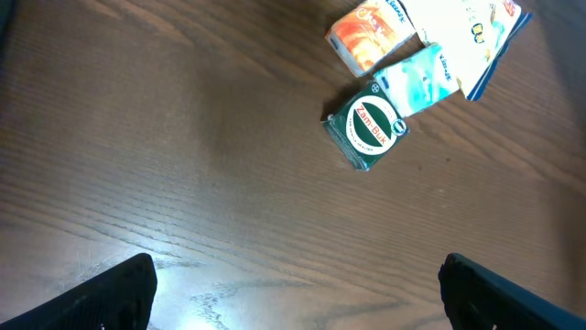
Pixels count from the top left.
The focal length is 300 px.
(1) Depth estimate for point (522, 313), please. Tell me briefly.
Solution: About 61 mm.
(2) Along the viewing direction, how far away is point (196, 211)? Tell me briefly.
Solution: Somewhere near 263 mm.
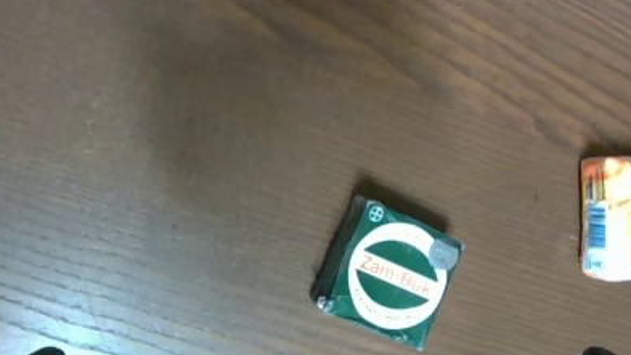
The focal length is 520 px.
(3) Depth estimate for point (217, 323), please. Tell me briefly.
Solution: About 266 mm.
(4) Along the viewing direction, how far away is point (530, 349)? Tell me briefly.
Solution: Somewhere near 321 mm.
